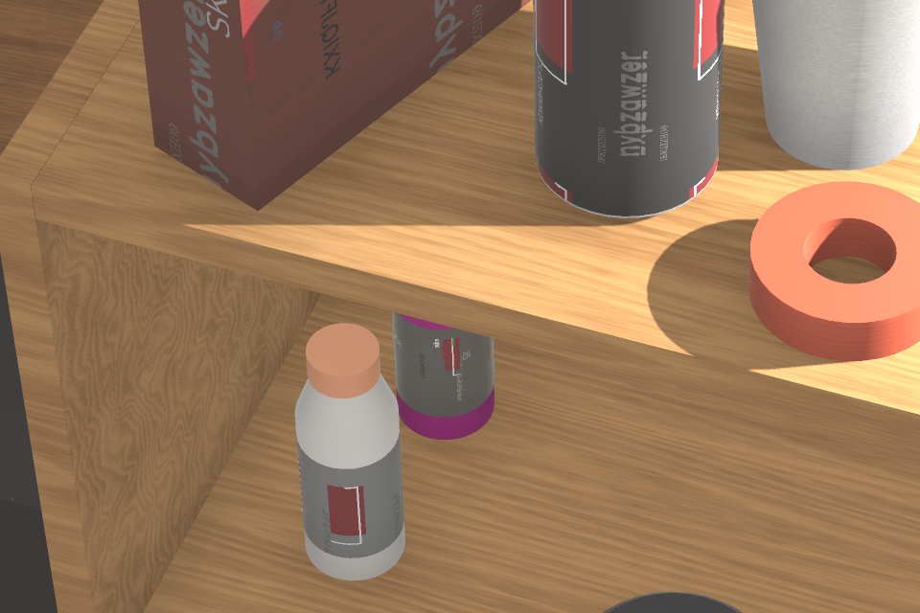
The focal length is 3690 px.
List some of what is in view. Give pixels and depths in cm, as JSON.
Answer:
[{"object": "bottle", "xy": [349, 457], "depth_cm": 151.2}]

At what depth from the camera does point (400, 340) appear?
1.593 m

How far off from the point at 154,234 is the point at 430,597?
0.300 meters

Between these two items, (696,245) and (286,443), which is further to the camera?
(286,443)

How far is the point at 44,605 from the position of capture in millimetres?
1959

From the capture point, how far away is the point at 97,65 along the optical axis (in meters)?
1.371

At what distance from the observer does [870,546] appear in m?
1.576

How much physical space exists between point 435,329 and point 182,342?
0.379ft

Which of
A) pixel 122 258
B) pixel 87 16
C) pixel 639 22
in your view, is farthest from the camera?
pixel 87 16

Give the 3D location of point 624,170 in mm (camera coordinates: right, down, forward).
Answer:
(57, -47, 1287)

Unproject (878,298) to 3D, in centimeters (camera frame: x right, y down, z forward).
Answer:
(14.2, -0.3, 125.3)

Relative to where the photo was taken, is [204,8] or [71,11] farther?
[71,11]

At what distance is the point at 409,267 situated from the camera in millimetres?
1295

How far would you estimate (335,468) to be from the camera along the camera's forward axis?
151.8cm

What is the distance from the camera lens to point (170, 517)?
1.563 m

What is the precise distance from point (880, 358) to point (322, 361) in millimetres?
307

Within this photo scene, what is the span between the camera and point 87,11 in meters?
3.415

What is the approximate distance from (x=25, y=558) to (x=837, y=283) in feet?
2.698
